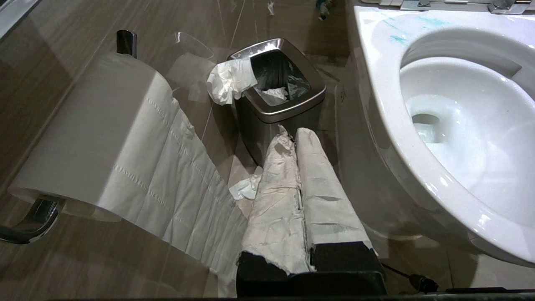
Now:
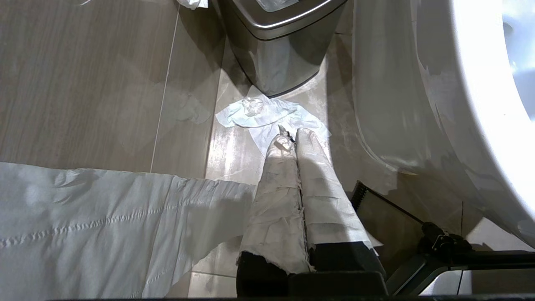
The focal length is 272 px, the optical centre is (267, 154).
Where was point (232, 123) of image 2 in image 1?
[241, 196]
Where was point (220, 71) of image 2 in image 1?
[234, 156]
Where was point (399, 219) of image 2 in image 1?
[391, 279]
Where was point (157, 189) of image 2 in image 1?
[208, 168]
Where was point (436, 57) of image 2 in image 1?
[373, 122]
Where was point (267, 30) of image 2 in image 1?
[270, 116]
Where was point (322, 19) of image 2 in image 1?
[306, 111]
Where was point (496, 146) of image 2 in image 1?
[411, 163]
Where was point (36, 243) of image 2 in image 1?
[177, 145]
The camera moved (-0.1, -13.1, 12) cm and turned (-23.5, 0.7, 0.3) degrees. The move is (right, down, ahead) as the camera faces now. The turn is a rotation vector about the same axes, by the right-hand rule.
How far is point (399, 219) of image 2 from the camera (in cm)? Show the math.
Match in image 1: (391, 279)
Lens distortion: small
Without the rotation = (391, 279) rotated by (23.5, -0.7, -0.3) degrees = (376, 159)
Shift in y = 159 - 219 = -60 px
Pixels from centre = 159 - 154 = 5 px
Depth = (focal length * move down - pixels from centre * move ahead) / shift = (272 * (-13.1) - 5 * 12) / (-60) = (-3563.2 - 60) / (-60) = -3623.2 / (-60) = 60.4 cm
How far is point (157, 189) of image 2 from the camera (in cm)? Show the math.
Match in image 1: (208, 168)
Lens distortion: small
Without the rotation = (208, 168) rotated by (23.5, -0.7, -0.3) degrees = (200, 52)
Shift in y = 52 - 189 = -137 px
Pixels from centre = 52 - 154 = -102 px
Depth = (focal length * move down - pixels from centre * move ahead) / shift = (272 * (-13.1) - (-102) * 12) / (-137) = (-3563.2 - (-1224)) / (-137) = -2339.2 / (-137) = 17.1 cm
